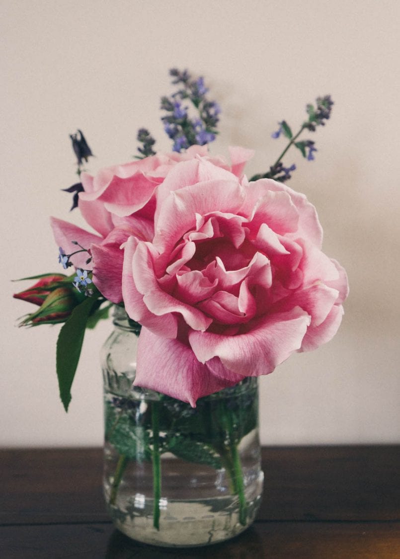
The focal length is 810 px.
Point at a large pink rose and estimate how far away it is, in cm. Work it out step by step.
Location: (228, 280)
Opposite edges: (172, 396), (275, 182)
Apparent span = sqrt((275 - 172)**2 + (396 - 182)**2) = 237 px
Actual span ~ 10.2 cm
Depth = focal length * actual span / apparent span = 810 * 10.2 / 237 = 34.9 cm
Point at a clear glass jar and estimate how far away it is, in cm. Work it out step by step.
Location: (177, 454)
Opposite edges: (115, 310), (225, 538)
Apparent span = sqrt((225 - 115)**2 + (538 - 310)**2) = 253 px
Actual span ~ 13.0 cm
Depth = focal length * actual span / apparent span = 810 * 13.0 / 253 = 41.6 cm
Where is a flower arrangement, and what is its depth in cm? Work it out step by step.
Location: (192, 280)
Opposite edges: (158, 528), (201, 79)
Apparent span = sqrt((201 - 158)**2 + (528 - 79)**2) = 451 px
Actual span ~ 19.8 cm
Depth = focal length * actual span / apparent span = 810 * 19.8 / 451 = 35.6 cm
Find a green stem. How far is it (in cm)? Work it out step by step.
Location: (156, 464)
Opposite edges: (154, 402), (157, 529)
Apparent span = sqrt((157 - 154)**2 + (529 - 402)**2) = 127 px
Actual span ~ 6.5 cm
Depth = focal length * actual span / apparent span = 810 * 6.5 / 127 = 41.5 cm
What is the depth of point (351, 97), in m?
0.530
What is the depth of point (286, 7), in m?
0.523
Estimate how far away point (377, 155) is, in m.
0.534
